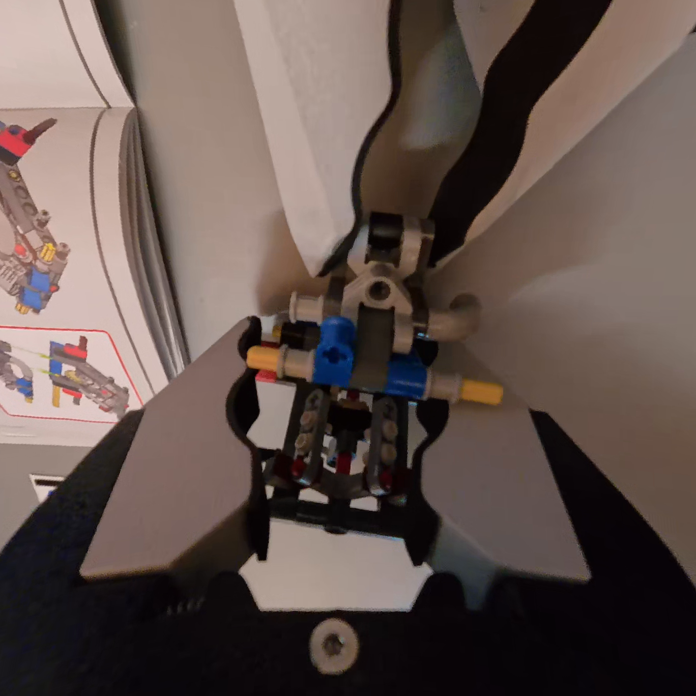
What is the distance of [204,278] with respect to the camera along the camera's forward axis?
0.504 ft

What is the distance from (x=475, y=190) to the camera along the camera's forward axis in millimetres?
91

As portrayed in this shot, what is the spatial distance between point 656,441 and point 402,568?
0.133 metres

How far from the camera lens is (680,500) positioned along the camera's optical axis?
185 mm

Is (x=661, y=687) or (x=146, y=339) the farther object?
(x=146, y=339)

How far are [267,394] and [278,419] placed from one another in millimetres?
13

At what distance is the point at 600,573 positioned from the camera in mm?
61

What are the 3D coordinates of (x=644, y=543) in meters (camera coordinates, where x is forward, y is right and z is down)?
(0.066, 0.048, 0.032)

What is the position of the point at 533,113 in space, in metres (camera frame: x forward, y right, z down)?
(0.074, 0.032, -0.040)

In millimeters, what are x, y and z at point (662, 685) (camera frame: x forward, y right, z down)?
(49, 38, 41)

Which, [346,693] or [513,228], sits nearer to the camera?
[346,693]

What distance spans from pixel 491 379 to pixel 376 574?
6.41 inches

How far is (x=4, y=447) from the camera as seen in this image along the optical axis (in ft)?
0.634

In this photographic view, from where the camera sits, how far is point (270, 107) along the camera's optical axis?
67 mm

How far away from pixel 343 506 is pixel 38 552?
0.238 feet

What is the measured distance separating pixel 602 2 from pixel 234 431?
0.312ft

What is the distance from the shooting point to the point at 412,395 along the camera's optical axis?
0.296 feet

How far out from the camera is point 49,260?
0.426 ft

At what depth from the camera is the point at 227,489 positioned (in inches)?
2.86

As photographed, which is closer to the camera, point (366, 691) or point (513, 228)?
point (366, 691)
